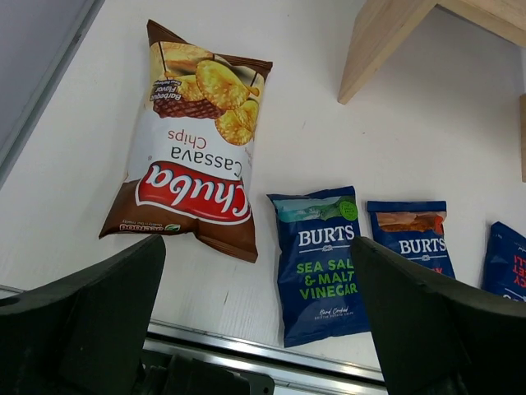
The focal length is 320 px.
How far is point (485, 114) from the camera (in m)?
0.611
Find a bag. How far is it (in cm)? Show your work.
Pixel: (322, 304)
Edge pixels: (311, 193), (327, 336)
Apparent size = sqrt((327 - 311)^2 + (336 - 193)^2) = 144 px
Real size: about 18.2 cm
Depth = focal length * real size / apparent size = 320 * 18.2 / 144 = 40.4 cm
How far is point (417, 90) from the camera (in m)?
0.581
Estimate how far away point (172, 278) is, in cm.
38.2
